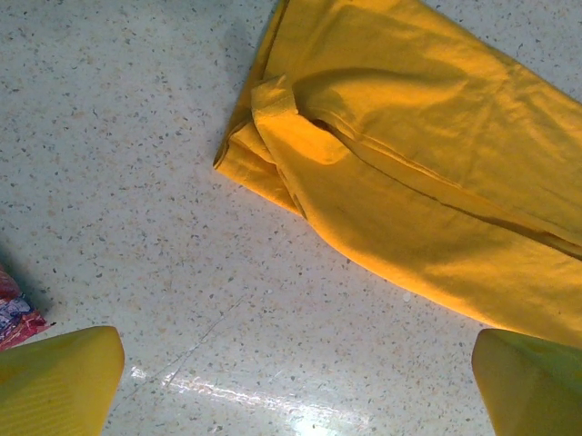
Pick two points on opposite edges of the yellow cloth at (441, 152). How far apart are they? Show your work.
Physical size: about 21.0 cm
Endpoints: (380, 274), (493, 49)
Size in the image = sqrt((493 - 380)^2 + (274 - 49)^2) = 252 px
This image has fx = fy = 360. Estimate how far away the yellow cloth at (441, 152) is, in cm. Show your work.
Distance = focal length * physical size / size in the image = 360 * 21.0 / 252 = 30.0 cm
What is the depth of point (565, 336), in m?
0.332
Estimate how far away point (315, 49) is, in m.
0.264
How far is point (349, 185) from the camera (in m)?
0.278
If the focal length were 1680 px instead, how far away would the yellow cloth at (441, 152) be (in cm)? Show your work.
Distance = focal length * physical size / size in the image = 1680 * 21.0 / 252 = 140.0 cm
